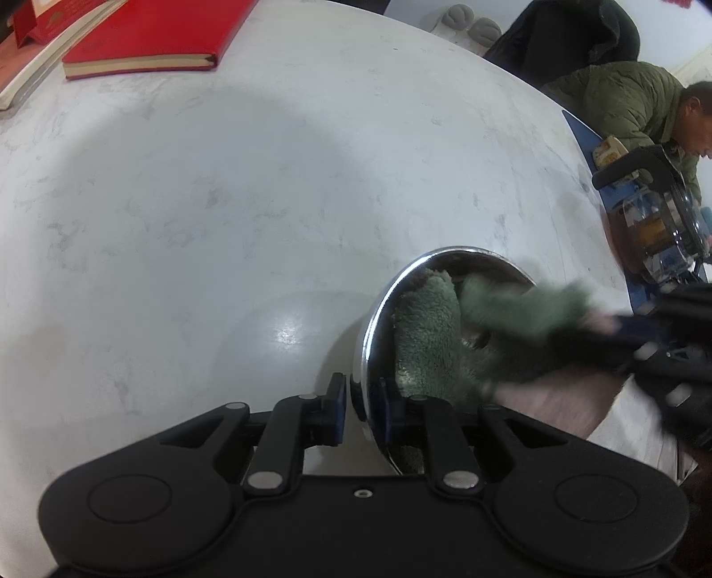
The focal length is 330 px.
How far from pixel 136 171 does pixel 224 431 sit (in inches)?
7.78

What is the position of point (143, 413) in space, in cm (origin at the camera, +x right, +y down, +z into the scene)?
(-11.8, 5.7, 14.2)

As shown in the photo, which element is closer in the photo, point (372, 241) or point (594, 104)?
point (372, 241)

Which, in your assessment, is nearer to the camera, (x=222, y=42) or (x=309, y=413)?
(x=309, y=413)

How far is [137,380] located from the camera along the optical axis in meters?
0.146

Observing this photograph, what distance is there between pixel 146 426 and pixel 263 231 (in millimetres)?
134

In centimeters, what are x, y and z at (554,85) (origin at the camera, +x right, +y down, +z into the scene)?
(60.3, -70.1, 74.3)

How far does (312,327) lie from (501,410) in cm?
12.2

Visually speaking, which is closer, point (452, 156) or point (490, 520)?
point (490, 520)

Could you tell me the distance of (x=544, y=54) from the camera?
2.529ft

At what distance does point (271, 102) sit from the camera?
0.227m

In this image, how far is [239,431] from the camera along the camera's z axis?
0.084 meters

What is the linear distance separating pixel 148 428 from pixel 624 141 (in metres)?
0.820

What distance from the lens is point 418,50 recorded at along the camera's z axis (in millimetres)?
332

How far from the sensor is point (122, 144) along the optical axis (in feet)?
0.573

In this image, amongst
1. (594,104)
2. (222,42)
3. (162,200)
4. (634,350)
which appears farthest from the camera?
(594,104)

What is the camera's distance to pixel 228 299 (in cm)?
17.7

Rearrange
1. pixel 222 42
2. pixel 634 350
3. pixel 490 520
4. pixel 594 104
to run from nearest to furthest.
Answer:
1. pixel 490 520
2. pixel 634 350
3. pixel 222 42
4. pixel 594 104

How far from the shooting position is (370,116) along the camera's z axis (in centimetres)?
25.7

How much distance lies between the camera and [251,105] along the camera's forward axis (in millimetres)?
220

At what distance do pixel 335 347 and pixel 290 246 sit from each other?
0.067 metres

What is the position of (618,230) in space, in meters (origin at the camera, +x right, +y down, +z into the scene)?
(0.334, -0.100, 0.332)

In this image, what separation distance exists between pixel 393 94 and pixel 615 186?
40.9 cm
